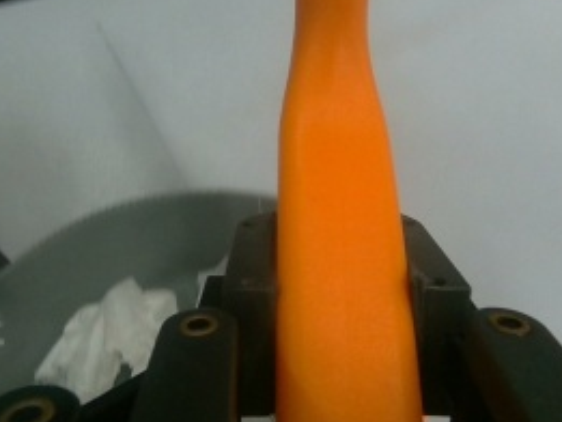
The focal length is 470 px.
Need depth of pixel (x=539, y=197) from the camera. Tell me briefly.
Answer: That's 8.7 inches.
From where this photo was taken, how far away is pixel (x=336, y=46)? Tell me briefly.
Answer: I'd say 4.1 inches.
how far apart pixel (x=336, y=46) and the orange brush located at (x=341, y=233)
Tell me briefly.
Answer: Estimated: 1.8 inches.
Pick the nearer of pixel (x=179, y=35) and the orange brush located at (x=341, y=233). Tell me briefly.
Answer: The orange brush located at (x=341, y=233) is in front.
Looking at this photo, would you say pixel (x=494, y=386) is nearer to the camera than pixel (x=433, y=158)?
Answer: yes
At what distance from the camera does pixel (x=479, y=85) appear? Tell me briefly.
Answer: The camera is 10.4 inches from pixel (x=479, y=85).
i need the depth for pixel (x=177, y=67)
Tell me briefly.
Answer: Its depth is about 10.8 inches.
